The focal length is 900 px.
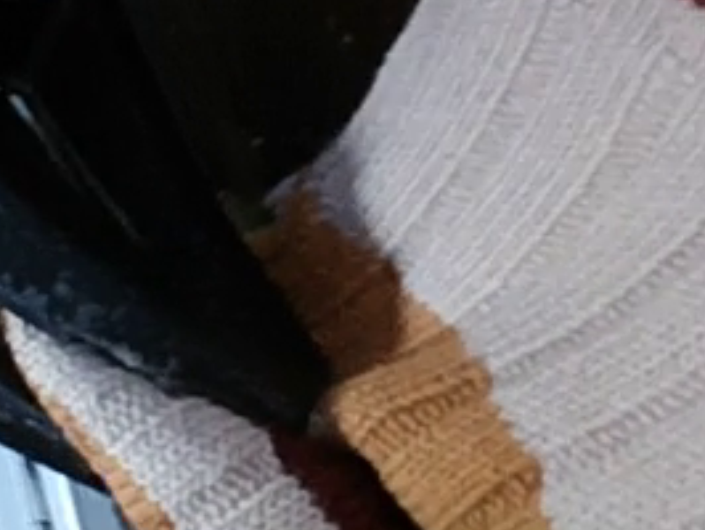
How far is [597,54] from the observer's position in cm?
8.0

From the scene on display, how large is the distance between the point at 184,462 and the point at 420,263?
31 mm

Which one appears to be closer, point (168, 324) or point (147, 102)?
point (168, 324)

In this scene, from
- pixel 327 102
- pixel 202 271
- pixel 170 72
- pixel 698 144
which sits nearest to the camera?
pixel 698 144

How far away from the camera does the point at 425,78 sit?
0.091 m

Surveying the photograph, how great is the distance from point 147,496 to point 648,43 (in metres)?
0.063

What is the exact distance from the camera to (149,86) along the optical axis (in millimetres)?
113

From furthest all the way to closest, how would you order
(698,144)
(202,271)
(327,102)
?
(327,102), (202,271), (698,144)

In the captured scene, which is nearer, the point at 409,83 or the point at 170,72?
the point at 409,83

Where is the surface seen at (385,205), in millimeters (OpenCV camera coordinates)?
(3, -6, 95)

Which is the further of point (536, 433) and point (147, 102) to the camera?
point (147, 102)

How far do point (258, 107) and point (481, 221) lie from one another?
50 millimetres

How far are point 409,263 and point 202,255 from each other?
23 mm

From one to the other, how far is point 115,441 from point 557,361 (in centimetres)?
4.3

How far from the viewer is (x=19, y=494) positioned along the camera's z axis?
18.1 cm

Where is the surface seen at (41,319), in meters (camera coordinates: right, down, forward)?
(-0.030, 0.006, 0.085)

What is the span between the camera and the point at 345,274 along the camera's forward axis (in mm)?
99

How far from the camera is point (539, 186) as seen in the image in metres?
0.084

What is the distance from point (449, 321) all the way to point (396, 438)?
1.3 cm

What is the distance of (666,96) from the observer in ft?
0.252

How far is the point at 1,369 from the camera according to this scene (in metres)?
0.091

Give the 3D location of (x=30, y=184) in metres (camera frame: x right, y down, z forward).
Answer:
(-0.031, -0.007, 0.083)

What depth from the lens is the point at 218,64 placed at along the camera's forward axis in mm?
131
